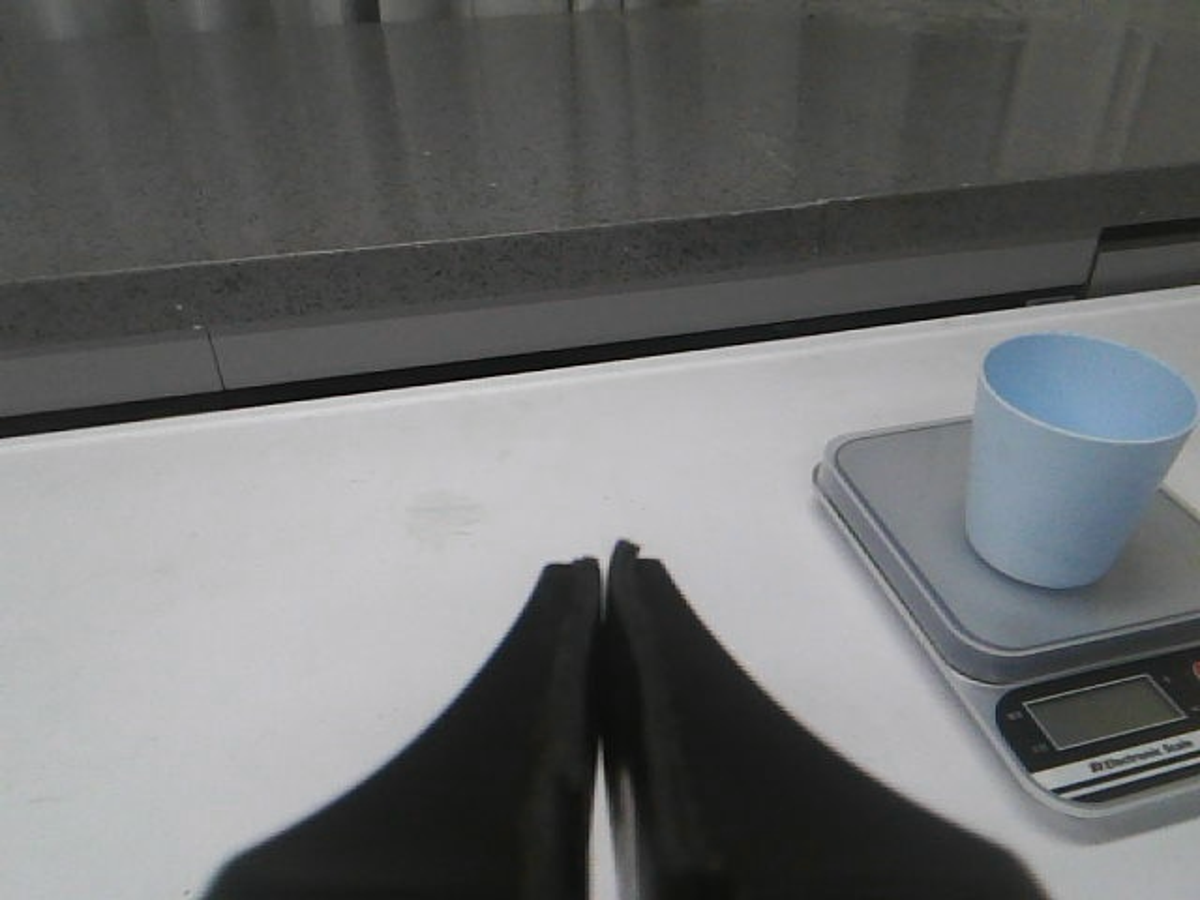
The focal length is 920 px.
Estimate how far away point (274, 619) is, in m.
0.417
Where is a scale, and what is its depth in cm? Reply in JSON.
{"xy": [1077, 679], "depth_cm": 35.1}
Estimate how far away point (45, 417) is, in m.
0.549
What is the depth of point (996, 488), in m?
0.357
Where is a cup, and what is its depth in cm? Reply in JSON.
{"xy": [1080, 497], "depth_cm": 33.4}
